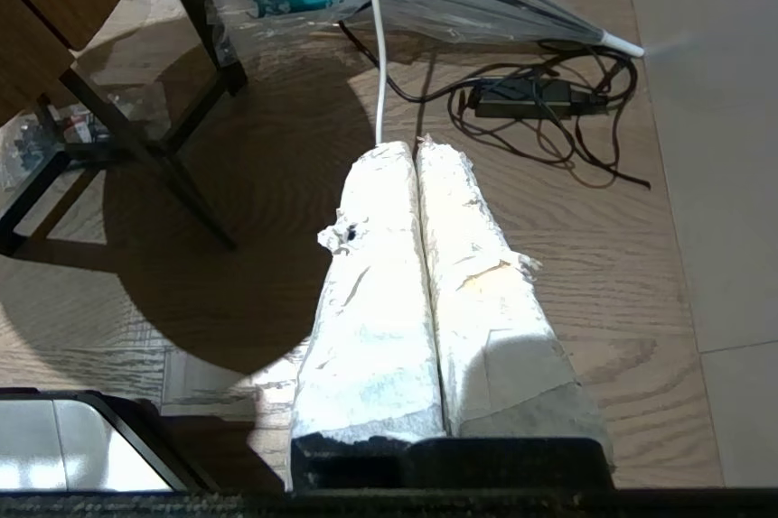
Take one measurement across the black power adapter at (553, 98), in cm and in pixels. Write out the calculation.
Real size ~ 16.8 cm
Endpoints: (470, 98), (606, 98)
Size in the image = 606 - 470 = 136 px
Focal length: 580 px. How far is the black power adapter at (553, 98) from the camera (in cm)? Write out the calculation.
Depth = focal length * real size / size in the image = 580 * 16.8 / 136 = 71.6 cm
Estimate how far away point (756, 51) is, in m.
0.488
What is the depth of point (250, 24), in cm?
64.4
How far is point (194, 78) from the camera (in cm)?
77.6
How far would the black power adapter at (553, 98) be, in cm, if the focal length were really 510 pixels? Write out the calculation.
Depth = focal length * real size / size in the image = 510 * 16.8 / 136 = 63.0 cm
